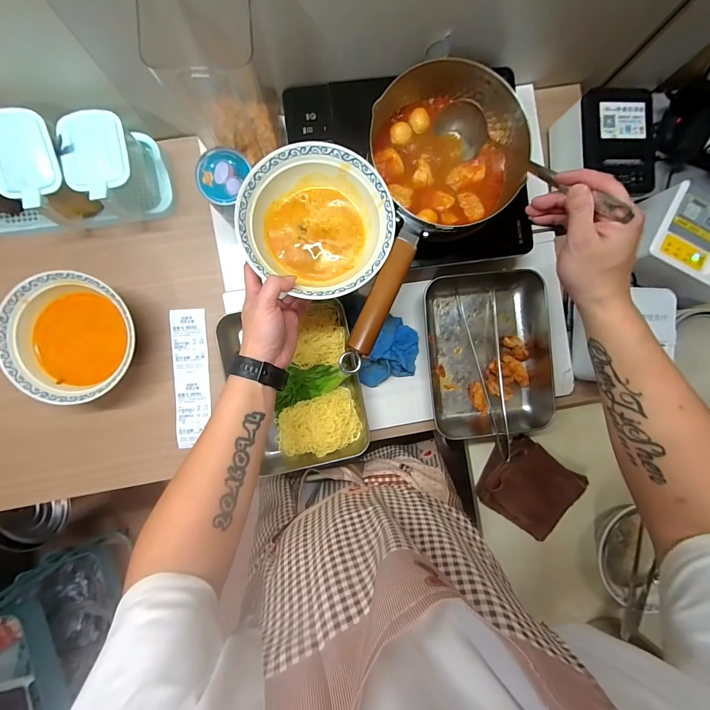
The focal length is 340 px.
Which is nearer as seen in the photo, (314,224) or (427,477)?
(314,224)

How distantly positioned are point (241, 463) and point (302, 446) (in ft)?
0.58

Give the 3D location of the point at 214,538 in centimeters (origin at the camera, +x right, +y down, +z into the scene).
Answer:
(-13.6, 17.7, 32.5)

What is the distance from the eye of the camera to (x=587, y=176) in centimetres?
31.7

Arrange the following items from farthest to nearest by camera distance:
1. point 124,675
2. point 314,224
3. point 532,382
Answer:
point 532,382 → point 314,224 → point 124,675

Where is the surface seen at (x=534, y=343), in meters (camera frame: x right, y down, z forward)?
(0.299, -0.019, 0.560)

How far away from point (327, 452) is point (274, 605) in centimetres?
23.6

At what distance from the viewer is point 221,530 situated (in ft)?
1.09

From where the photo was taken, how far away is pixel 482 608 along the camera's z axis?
254 mm

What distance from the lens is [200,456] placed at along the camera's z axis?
0.34 m

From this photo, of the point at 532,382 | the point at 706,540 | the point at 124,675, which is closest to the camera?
the point at 124,675

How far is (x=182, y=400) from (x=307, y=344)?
0.23 meters

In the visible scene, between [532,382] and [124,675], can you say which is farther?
[532,382]

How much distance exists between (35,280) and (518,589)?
100.4 cm

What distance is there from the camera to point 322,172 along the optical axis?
0.43 meters

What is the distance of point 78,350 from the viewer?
51.3cm

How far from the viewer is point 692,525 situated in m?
0.29

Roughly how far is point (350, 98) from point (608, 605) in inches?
39.41

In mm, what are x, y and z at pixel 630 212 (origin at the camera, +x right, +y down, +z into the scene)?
(246, -127, 300)

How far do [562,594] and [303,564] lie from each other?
630 millimetres

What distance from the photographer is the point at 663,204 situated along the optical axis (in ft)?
1.75

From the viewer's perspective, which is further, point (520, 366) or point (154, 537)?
point (520, 366)

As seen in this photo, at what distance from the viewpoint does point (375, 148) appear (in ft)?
1.56
